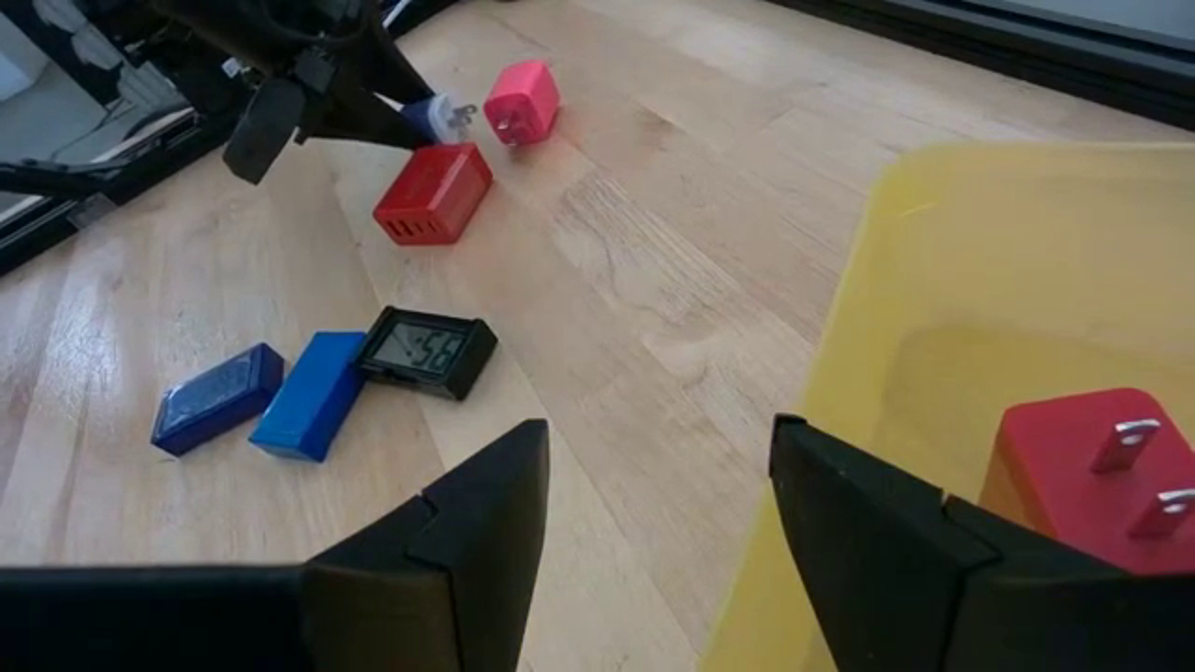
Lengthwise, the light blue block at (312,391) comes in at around 2.5 inches.
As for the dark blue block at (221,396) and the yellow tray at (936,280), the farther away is the dark blue block.
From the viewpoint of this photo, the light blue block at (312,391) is 10.7 inches away.
